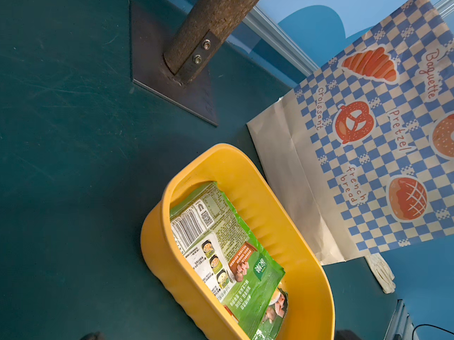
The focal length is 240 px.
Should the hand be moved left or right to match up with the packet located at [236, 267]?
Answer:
right
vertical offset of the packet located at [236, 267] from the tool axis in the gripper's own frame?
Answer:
down 94 mm
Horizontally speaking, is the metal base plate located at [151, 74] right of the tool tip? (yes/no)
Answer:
no
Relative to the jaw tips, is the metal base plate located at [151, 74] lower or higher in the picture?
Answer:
higher
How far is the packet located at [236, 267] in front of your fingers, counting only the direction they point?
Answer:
139 mm
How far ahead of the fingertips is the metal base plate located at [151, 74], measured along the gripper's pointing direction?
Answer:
261 mm
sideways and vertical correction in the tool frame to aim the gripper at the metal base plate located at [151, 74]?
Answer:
left 86 mm, up 84 mm
